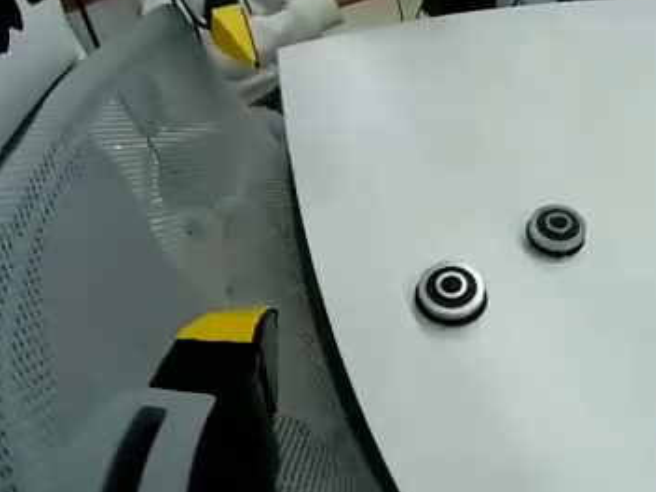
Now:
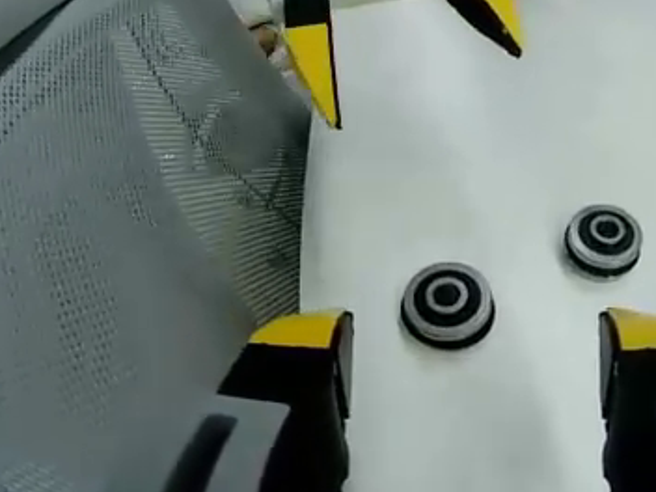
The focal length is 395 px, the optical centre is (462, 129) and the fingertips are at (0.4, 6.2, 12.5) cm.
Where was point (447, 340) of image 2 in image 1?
[455, 318]
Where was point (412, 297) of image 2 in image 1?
[424, 287]
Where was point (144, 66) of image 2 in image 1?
[154, 123]
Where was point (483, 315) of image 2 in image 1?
[479, 298]
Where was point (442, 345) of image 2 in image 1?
[451, 323]
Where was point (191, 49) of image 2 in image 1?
[185, 102]
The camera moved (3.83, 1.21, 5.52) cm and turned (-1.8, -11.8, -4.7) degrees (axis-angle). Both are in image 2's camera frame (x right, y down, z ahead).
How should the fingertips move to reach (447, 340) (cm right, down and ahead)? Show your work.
In image 1: (455, 318)
Lens distortion: noticeable, but triangulation still works here
With the camera's turn undone = (455, 318) rotated by (1.8, 11.8, 4.7) degrees = (522, 308)
Shift in x = 522 - 447 = 75 px
Pixels from centre = 522 - 462 = 60 px
Depth = (focal length * move right - pixels from centre * move ahead) / shift = (395 * 3.83 - 60 * 5.52) / 75 = (1512.85 - 331.2) / 75 = 1181.65 / 75 = 15.8 cm
Right of the camera ~ -0.7 cm
Down from the camera ~ 9.4 cm
Offset = (right, down, depth) - fingertips = (-0.7, 9.4, 15.8) - (0.4, 6.2, 12.5) = (-1.1, 3.2, 3.3) cm
Is that point where the fingertips would close? no
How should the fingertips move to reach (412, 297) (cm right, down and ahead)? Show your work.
In image 1: (424, 287)
Lens distortion: small
With the camera's turn undone = (424, 287) rotated by (1.8, 11.8, 4.7) degrees = (493, 272)
Shift in x = 493 - 412 = 81 px
Pixels from centre = 493 - 462 = 31 px
Depth = (focal length * move right - pixels from centre * move ahead) / shift = (395 * 3.83 - 31 * 5.52) / 81 = (1512.85 - 171.12) / 81 = 1341.73 / 81 = 16.6 cm
Right of the camera ~ -2.2 cm
Down from the camera ~ 7.5 cm
Offset = (right, down, depth) - fingertips = (-2.2, 7.5, 16.6) - (0.4, 6.2, 12.5) = (-2.6, 1.3, 4.1) cm
Is that point where the fingertips would close? no
